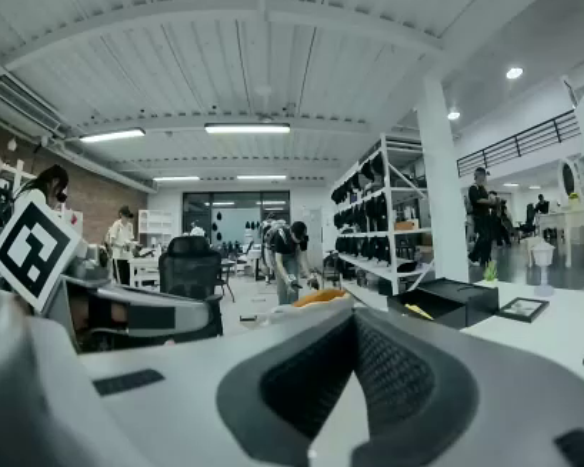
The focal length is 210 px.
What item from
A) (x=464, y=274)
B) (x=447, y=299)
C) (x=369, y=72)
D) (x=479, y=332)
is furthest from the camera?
(x=369, y=72)

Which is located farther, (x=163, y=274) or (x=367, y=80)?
(x=367, y=80)

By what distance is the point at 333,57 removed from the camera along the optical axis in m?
1.902

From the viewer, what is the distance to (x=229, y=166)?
5.312m

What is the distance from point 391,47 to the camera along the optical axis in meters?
1.599

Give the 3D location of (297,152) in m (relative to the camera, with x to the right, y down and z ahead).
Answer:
(0.077, -1.876, 4.833)

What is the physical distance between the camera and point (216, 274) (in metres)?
1.826

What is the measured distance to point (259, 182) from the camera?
5902mm

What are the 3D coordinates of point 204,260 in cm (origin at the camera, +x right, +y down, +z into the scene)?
(-73.5, 23.3, 186.5)

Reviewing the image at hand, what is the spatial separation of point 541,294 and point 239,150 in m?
5.269

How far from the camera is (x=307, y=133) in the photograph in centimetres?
390.9

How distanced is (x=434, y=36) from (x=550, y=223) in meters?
3.231

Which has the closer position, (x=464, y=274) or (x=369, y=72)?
(x=464, y=274)

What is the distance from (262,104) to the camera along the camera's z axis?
116.29 inches

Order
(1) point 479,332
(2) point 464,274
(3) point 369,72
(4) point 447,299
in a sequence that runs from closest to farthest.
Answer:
(1) point 479,332 < (4) point 447,299 < (2) point 464,274 < (3) point 369,72

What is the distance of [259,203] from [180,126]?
299.3 centimetres

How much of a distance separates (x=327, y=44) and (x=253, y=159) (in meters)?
3.790

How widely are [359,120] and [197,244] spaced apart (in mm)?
3088

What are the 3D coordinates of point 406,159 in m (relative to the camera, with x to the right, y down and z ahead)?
(1.307, -0.864, 2.161)

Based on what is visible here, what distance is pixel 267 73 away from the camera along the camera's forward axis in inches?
89.34

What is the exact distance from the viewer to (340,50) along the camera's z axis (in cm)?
178.0

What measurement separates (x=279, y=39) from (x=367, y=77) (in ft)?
3.919

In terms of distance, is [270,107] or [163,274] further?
[270,107]
